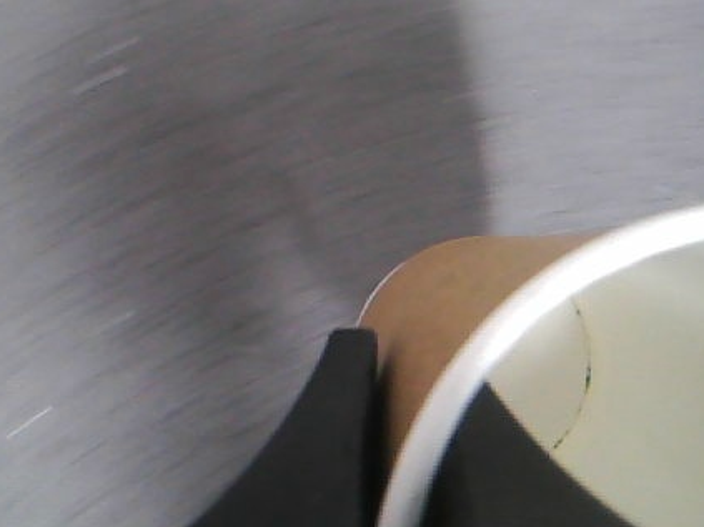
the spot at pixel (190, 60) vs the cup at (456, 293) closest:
the cup at (456, 293)
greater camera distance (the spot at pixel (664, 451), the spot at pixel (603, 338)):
the spot at pixel (603, 338)
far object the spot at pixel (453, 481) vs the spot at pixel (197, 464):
the spot at pixel (197, 464)
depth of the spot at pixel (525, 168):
27 centimeters
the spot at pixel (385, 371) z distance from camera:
11 centimeters
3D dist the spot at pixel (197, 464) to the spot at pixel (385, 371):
16 centimeters
